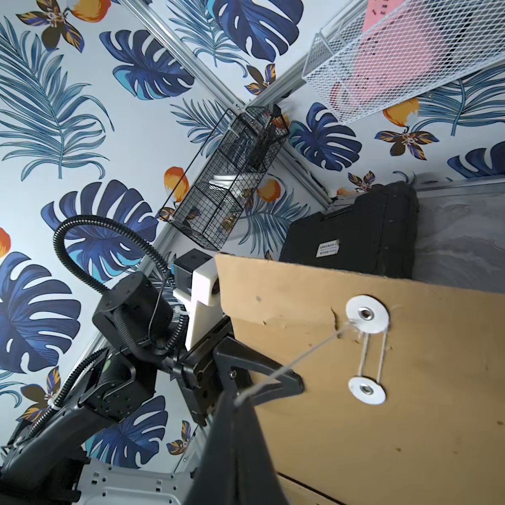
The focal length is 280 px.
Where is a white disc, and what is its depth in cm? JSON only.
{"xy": [366, 312], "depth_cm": 17.2}
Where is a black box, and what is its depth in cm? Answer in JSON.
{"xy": [363, 237], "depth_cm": 63.2}
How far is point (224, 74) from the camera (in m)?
0.75
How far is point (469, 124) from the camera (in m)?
0.52
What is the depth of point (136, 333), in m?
0.31
